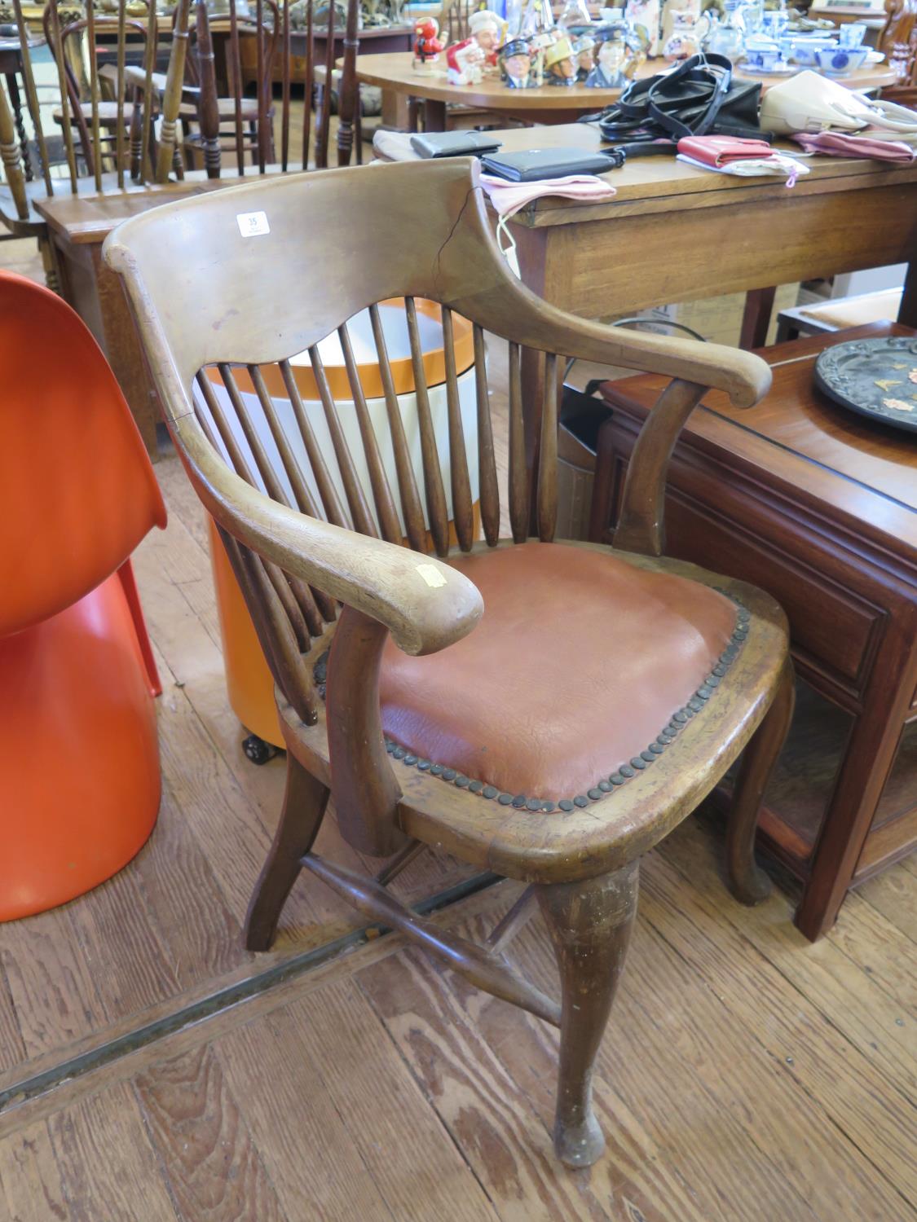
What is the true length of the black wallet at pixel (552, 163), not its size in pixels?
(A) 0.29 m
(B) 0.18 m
B
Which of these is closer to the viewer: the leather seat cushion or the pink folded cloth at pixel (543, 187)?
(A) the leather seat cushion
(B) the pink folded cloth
A
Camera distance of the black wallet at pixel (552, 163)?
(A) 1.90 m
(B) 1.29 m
A
